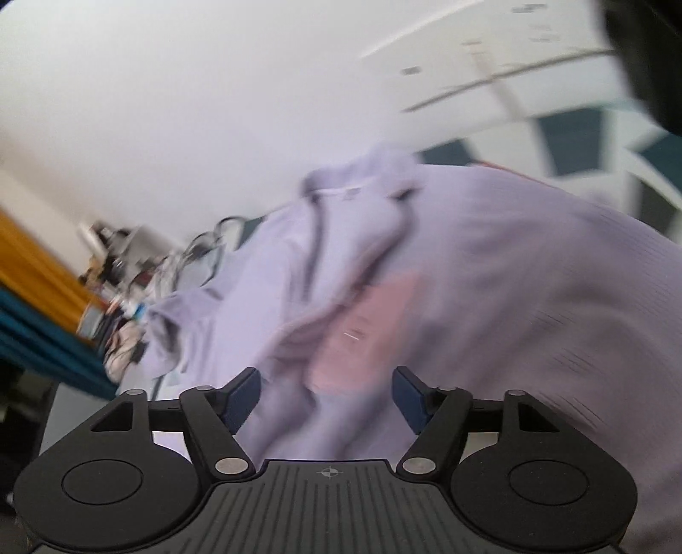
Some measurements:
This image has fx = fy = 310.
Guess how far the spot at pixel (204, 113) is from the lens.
475mm
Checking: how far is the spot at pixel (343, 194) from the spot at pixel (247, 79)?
239mm
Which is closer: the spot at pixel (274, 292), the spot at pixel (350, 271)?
the spot at pixel (350, 271)
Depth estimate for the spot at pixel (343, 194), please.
444mm
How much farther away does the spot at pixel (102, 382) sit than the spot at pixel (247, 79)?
908mm
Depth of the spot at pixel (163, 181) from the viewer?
702mm
